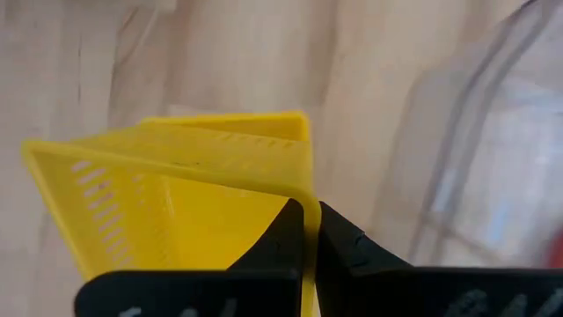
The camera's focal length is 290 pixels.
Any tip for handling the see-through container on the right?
Grip its rim gently
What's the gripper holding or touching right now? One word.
Basket
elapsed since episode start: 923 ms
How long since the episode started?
923 ms
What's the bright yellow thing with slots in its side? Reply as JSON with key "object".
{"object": "basket"}
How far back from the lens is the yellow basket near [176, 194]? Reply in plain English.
The yellow basket near [176, 194] sits about 17.6 cm away.
